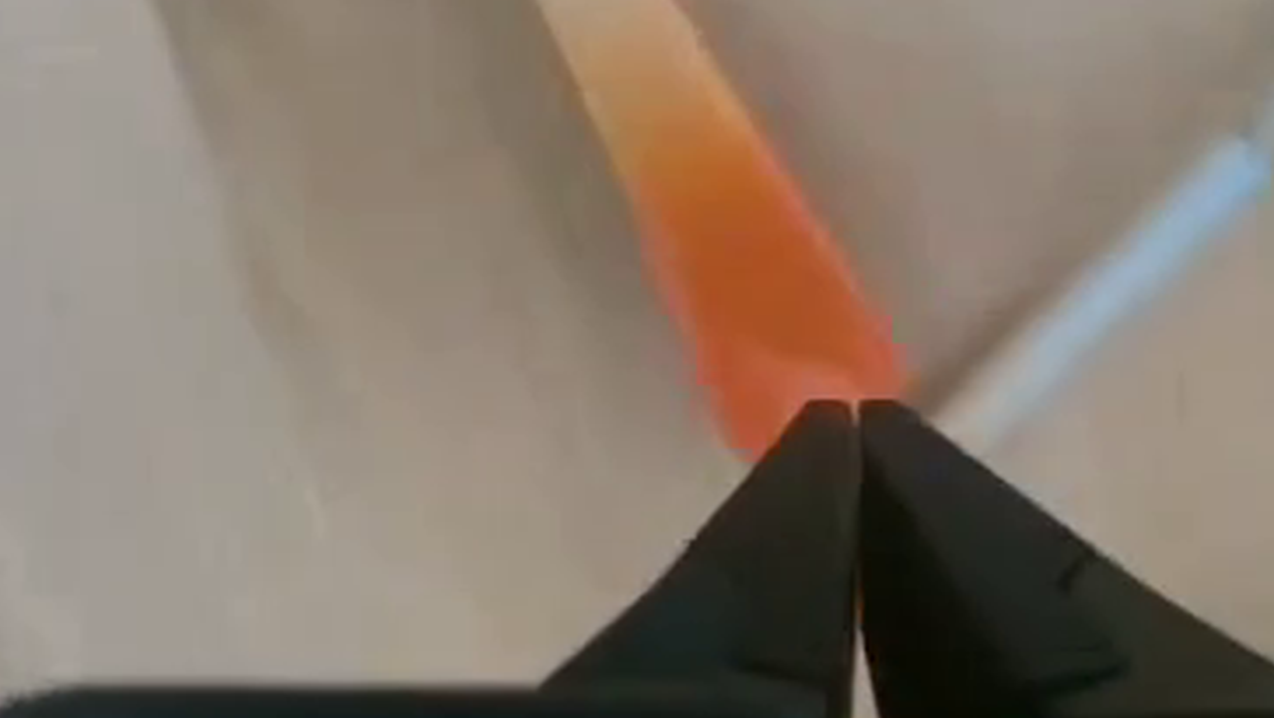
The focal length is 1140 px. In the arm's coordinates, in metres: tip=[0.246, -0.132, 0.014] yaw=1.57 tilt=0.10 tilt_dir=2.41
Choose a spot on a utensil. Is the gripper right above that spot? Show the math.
Utensil: at (778, 323)
Where the gripper would land: (829, 383)
Error right in the image ≈ -0.006 m
Error up in the image ≈ 0.008 m
Image right, in the arm's axes = (cos(yaw), sin(yaw)) = (cos(1.57), sin(1.57)) = (0.001, 1.000)
Image up, in the arm's axes = (-sin(yaw), cos(yaw)) = (-1.000, 0.001)
Move = error right × image right + error up × image up = -0.006 × (0.001, 1.000) + 0.008 × (-1.000, 0.001) = (-0.008, -0.006) m
New position = tip + move = (0.246, -0.132) + (-0.008, -0.006) = (0.238, -0.138) m
Length of the move = √((-0.008)² + (-0.006)²) = 0.010 m
Lined up (within 0.02 m)? 0.010 < 0.02, so yes
